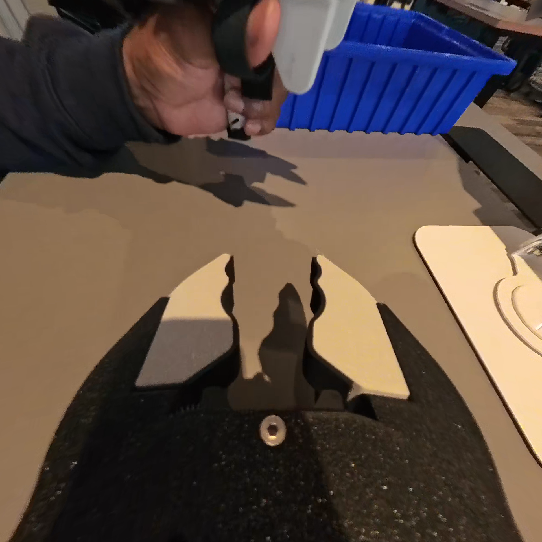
1. Tell me the distance from the viewpoint to the spot at pixel x=40, y=323. I need it in cm. No need to be exact. Spell it out.
Sixteen centimetres
2. What is the depth value of the spot at pixel x=226, y=277, in cm? No need to be exact. Spell it out.
Ten centimetres
3. What depth does the camera see the bare worktop at x=146, y=234 at, in cm? No need to be exact. Spell it out.
Twenty-one centimetres
